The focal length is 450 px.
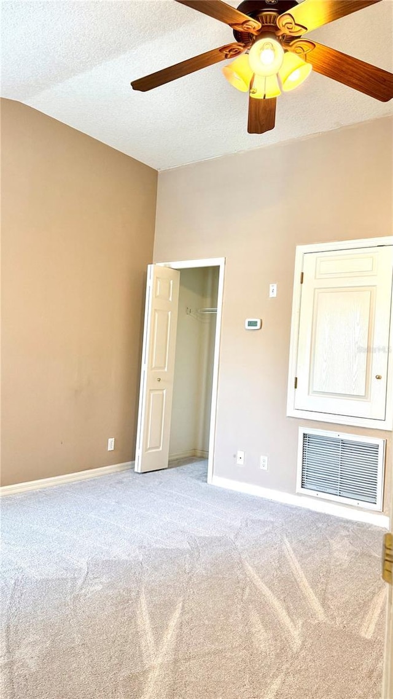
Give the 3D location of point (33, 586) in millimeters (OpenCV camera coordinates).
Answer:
(-799, 1163, 2207)

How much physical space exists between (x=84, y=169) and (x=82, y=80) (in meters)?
0.96

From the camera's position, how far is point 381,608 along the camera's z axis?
219 cm

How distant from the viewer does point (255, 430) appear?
4.03 m

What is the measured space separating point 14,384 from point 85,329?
862 mm

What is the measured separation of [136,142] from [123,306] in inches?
60.9

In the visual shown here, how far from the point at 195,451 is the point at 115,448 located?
139 centimetres

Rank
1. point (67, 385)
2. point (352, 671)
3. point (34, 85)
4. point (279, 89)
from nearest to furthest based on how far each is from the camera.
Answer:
1. point (352, 671)
2. point (279, 89)
3. point (34, 85)
4. point (67, 385)

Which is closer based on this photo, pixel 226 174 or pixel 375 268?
pixel 375 268

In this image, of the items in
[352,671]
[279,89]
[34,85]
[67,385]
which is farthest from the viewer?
[67,385]

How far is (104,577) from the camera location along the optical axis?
91.7 inches

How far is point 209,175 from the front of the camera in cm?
451

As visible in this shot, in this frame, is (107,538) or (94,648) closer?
(94,648)

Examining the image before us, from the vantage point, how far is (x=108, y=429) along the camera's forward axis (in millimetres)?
4422

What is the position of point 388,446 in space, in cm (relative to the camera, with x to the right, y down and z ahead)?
(144, 73, 339)

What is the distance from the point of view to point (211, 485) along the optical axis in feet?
13.8

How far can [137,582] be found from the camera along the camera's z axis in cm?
230

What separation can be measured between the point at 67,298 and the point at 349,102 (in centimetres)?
273

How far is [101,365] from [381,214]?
276cm

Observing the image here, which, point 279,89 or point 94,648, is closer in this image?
point 94,648

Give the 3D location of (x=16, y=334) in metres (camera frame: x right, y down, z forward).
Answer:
(-1.44, -0.12, 3.59)

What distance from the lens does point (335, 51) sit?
6.70 ft

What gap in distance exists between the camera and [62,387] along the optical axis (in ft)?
13.0
